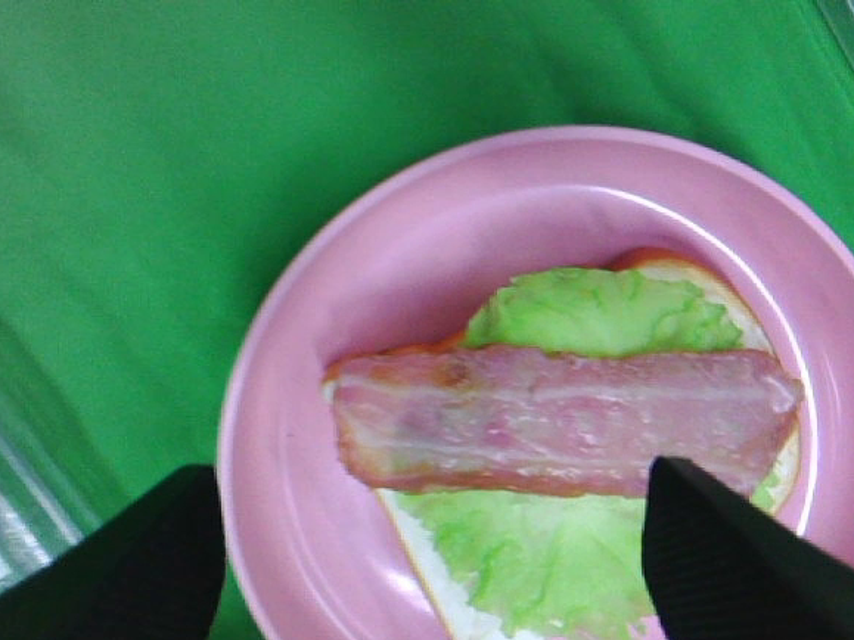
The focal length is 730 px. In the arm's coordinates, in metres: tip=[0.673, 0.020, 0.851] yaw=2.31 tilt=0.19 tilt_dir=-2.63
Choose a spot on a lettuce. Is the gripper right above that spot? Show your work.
Lettuce: at (549, 564)
Where the gripper would land: (411, 374)
Error right in the picture ~ 0.044 m
Error up in the picture ~ -0.062 m
Picture right, in the arm's axes = (cos(yaw), sin(yaw)) = (cos(2.31), sin(2.31)) = (-0.674, 0.739)
Picture up, in the arm's axes = (-sin(yaw), cos(yaw)) = (-0.739, -0.674)
Move = error right * picture right + error up * picture up = 0.044 * (-0.674, 0.739) + (-0.062) * (-0.739, -0.674) = (0.016, 0.074) m
Goal = tip + move = (0.673, 0.020) + (0.016, 0.074) = (0.689, 0.094) m
Length of the move = sqrt(0.016**2 + 0.074**2) = 0.076 m
Lined up (within 0.02 m)? 0.076 >= 0.02, so no
